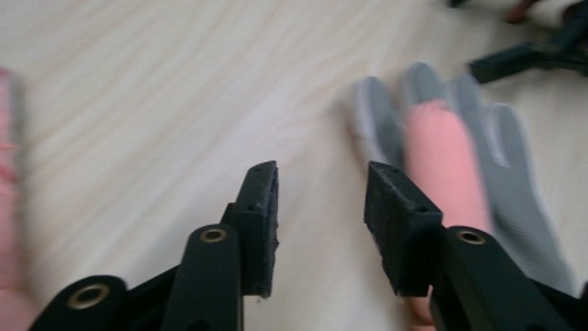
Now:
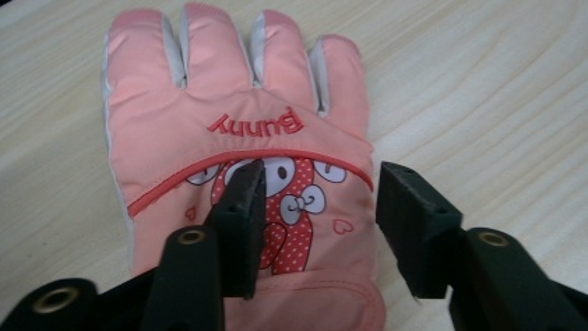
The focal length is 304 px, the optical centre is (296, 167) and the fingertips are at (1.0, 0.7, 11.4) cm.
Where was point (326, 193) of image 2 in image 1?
out of view
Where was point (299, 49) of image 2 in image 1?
out of view
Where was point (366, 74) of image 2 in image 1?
[35, 90]
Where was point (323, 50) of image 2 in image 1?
out of view
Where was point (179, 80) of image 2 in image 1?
out of view
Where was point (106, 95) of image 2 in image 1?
out of view
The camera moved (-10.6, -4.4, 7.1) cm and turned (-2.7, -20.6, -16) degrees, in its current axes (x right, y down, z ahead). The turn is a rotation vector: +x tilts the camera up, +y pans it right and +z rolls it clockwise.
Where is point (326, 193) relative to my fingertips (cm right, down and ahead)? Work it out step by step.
Match in image 1: out of view, so can't triangulate
Estimated depth ~ 10.7 cm
Right of the camera = (x - centre x) * depth / focal length = (326 - 296) * 10.7 / 304 = 1.1 cm
Down from the camera = (y - centre y) * depth / focal length = (193 - 167) * 10.7 / 304 = 0.9 cm
From the fingertips = (right, down, depth) - fingertips = (1.1, 0.9, 10.7) - (1.0, 0.7, 11.4) = (0.1, 0.2, -0.7) cm
Would closing now pinch that exact spot? yes
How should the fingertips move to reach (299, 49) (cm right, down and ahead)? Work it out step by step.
Match in image 1: out of view, so can't triangulate
Estimated depth ~ 13.6 cm
Right of the camera = (x - centre x) * depth / focal length = (299 - 296) * 13.6 / 304 = 0.1 cm
Down from the camera = (y - centre y) * depth / focal length = (49 - 167) * 13.6 / 304 = -5.3 cm
From the fingertips = (right, down, depth) - fingertips = (0.1, -5.3, 13.6) - (1.0, 0.7, 11.4) = (-0.9, -6.0, 2.2) cm
Would closing now pinch that exact spot? no
